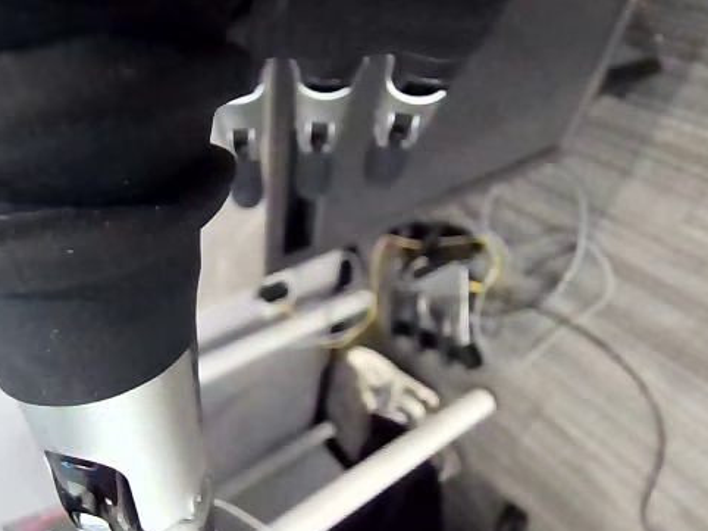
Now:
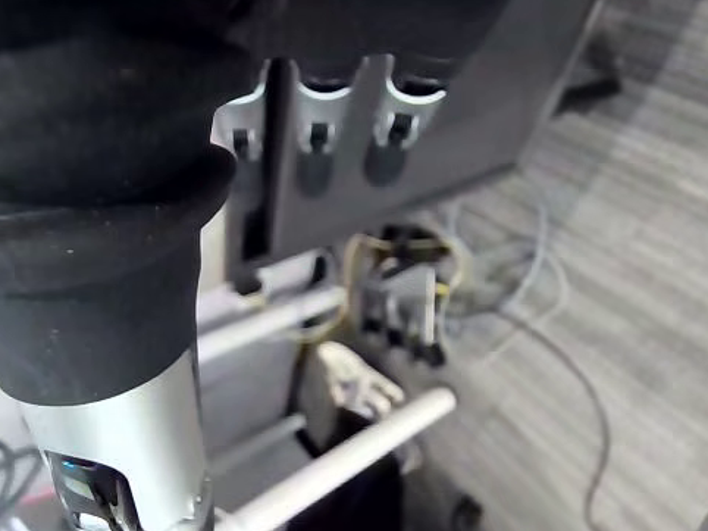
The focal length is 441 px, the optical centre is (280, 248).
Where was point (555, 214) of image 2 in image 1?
[597, 202]
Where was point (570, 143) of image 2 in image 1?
[610, 127]
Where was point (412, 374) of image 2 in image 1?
[447, 377]
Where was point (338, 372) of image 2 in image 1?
[369, 378]
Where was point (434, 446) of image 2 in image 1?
[473, 451]
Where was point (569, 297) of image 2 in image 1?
[615, 289]
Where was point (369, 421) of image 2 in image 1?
[403, 427]
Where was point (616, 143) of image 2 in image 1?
[659, 125]
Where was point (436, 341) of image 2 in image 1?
[472, 342]
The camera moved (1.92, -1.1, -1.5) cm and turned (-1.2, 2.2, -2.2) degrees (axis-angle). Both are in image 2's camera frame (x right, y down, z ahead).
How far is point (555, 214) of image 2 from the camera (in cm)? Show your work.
Match in image 1: (597, 202)
Lens distortion: small
Without the rotation = (597, 202) rotated by (1.2, -2.2, 2.2) degrees = (574, 206)
Shift in x = 574 - 555 = 19 px
Pixels from centre = 574 - 280 = 294 px
Depth = (focal length * move right - pixels from centre * move ahead) / shift = (441 * 1.92 - 294 * (-1.5)) / 19 = (846.72 - (-441)) / 19 = 1287.72 / 19 = 67.8 cm
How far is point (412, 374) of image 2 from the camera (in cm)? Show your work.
Match in image 1: (447, 377)
Lens distortion: small
Without the rotation = (447, 377) rotated by (1.2, -2.2, 2.2) degrees = (422, 371)
Shift in x = 422 - 412 = 10 px
Pixels from centre = 422 - 280 = 142 px
Depth = (focal length * move right - pixels from centre * move ahead) / shift = (441 * 1.92 - 142 * (-1.5)) / 10 = (846.72 - (-213)) / 10 = 1059.72 / 10 = 106.0 cm
